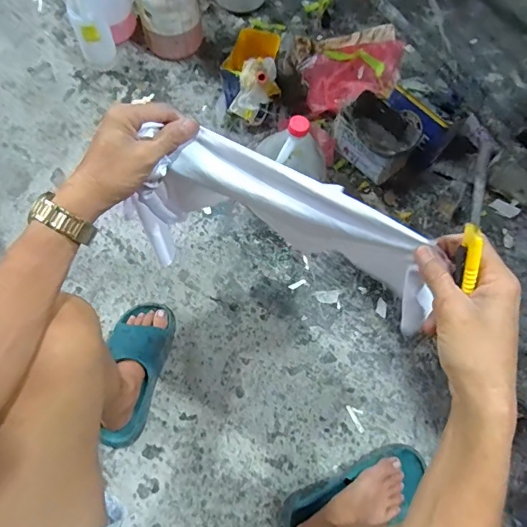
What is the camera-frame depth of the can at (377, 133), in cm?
103.0
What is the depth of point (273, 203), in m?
0.394
